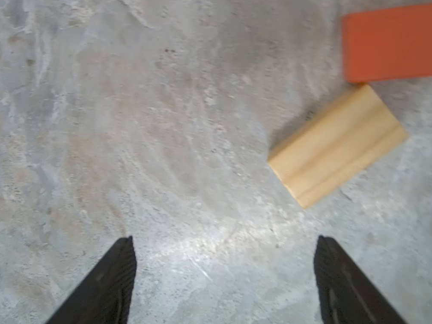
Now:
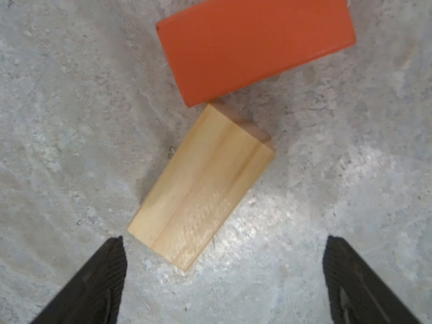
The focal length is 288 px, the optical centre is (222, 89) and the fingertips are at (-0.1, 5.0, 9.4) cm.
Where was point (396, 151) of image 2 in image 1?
out of view
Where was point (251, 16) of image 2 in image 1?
[425, 28]
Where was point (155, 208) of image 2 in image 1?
[298, 151]
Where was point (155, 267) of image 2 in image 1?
[263, 204]
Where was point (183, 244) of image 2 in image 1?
[308, 187]
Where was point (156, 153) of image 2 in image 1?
[297, 113]
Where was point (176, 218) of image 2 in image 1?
[311, 164]
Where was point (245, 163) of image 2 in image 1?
[382, 137]
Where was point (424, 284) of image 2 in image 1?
out of view
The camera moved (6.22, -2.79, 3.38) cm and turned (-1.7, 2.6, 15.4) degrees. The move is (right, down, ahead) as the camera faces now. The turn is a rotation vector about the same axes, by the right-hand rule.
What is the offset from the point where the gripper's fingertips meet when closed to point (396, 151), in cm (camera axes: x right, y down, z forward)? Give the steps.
In image 1: out of view, so can't triangulate
Estimated depth ≈ 11.1 cm
Right of the camera ≈ 6.7 cm
Down from the camera ≈ 2.2 cm
Offset = (right, down, depth) - fingertips = (6.7, 2.2, 11.1) - (-0.1, 5.0, 9.4) = (6.8, -2.8, 1.7) cm
If I closed now, would that point be between the fingertips? no
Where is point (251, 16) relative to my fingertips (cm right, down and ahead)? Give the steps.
In image 1: (425, 28)
Lens distortion: small
Without the rotation = (425, 28) rotated by (1.7, -2.6, -15.4) degrees = (384, -28)
Disparity in x = 384 - 251 = 133 px
Pixels from centre = 384 - 222 = 162 px
Depth = (focal length × move right - pixels from centre × move ahead) / disparity = (288 × 6.22 - 162 × 3.38) / 133 = (1791.36 - 547.56) / 133 = 1243.8 / 133 = 9.4 cm
Right of the camera ≈ 0.9 cm
Down from the camera ≈ -2.2 cm
Offset = (right, down, depth) - fingertips = (0.9, -2.2, 9.4) - (-0.1, 5.0, 9.4) = (1.0, -7.2, 0.0) cm
If I closed now, would that point be between the fingertips? no
